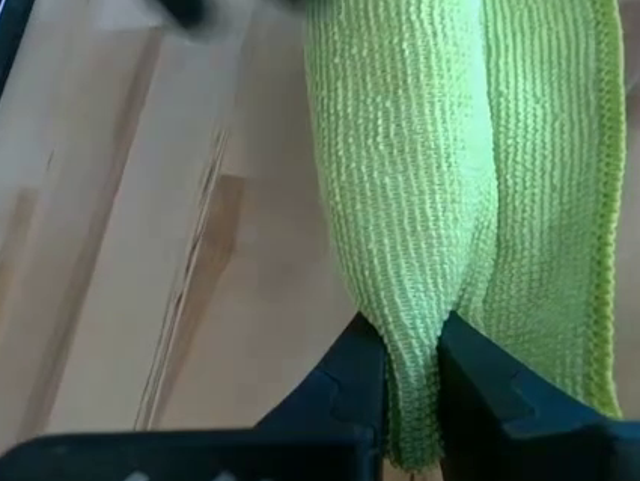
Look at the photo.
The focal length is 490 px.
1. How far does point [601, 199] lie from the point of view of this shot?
10cm
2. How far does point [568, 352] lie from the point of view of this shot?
9cm
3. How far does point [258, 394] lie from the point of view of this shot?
13cm
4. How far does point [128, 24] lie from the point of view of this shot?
19cm
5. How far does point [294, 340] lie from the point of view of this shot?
13cm
